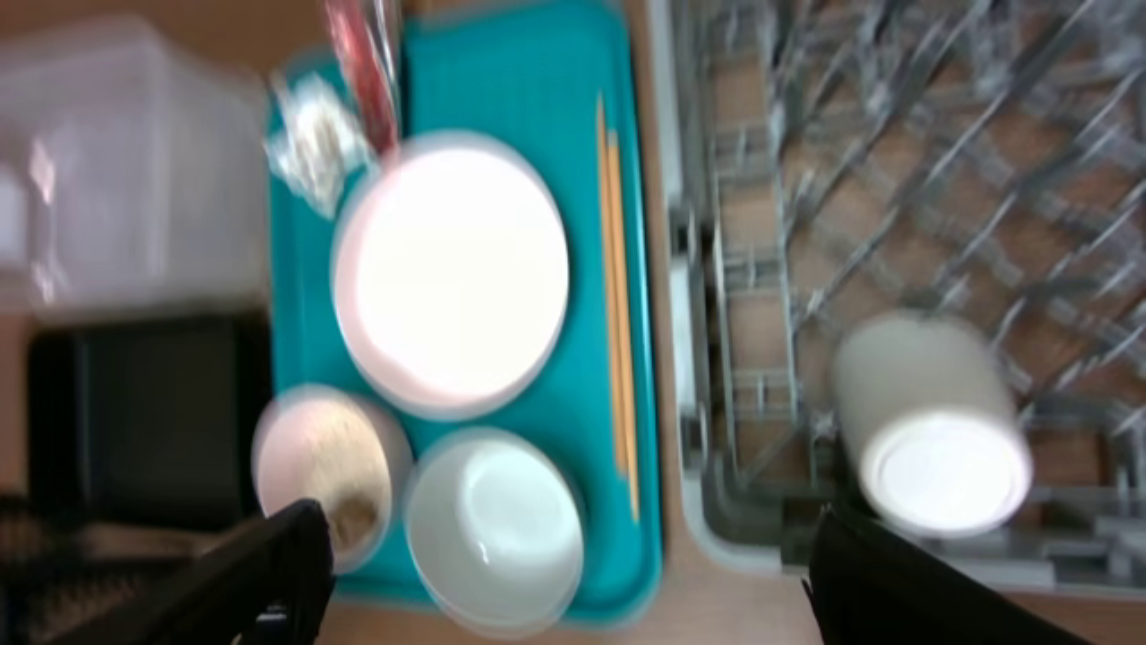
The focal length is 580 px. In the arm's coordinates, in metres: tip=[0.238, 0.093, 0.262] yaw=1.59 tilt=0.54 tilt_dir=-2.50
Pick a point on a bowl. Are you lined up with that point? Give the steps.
Bowl: at (495, 536)
Where the gripper would land: (699, 397)
Error right in the picture ≈ -0.149 m
Error up in the picture ≈ -0.116 m
Picture right, in the arm's axes = (cos(yaw), sin(yaw)) = (cos(1.59), sin(1.59)) = (-0.019, 1.000)
Picture up, in the arm's axes = (-sin(yaw), cos(yaw)) = (-1.000, -0.019)
Move = error right · picture right + error up · picture up = -0.149 · (-0.019, 1.000) + (-0.116) · (-1.000, -0.019) = (0.119, -0.147) m
Goal = tip + move = (0.238, 0.093) + (0.119, -0.147) = (0.357, -0.054) m
Distance to move = √(0.119² + (-0.147)²) = 0.189 m
Lined up (within 0.02 m)? 0.189 ≥ 0.02, so no
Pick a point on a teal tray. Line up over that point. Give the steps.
Teal tray: at (511, 72)
Where the gripper would land: (699, 397)
Error right in the picture ≈ -0.141 m
Error up in the picture ≈ 0.206 m
Picture right, in the arm's axes = (cos(yaw), sin(yaw)) = (cos(1.59), sin(1.59)) = (-0.019, 1.000)
Picture up, in the arm's axes = (-sin(yaw), cos(yaw)) = (-1.000, -0.019)
Move = error right · picture right + error up · picture up = -0.141 · (-0.019, 1.000) + 0.206 · (-1.000, -0.019) = (-0.203, -0.145) m
Goal = tip + move = (0.238, 0.093) + (-0.203, -0.145) = (0.035, -0.052) m
Distance to move = √((-0.203)² + (-0.145)²) = 0.249 m
Lined up already (within 0.02 m)? 0.249 ≥ 0.02, so no
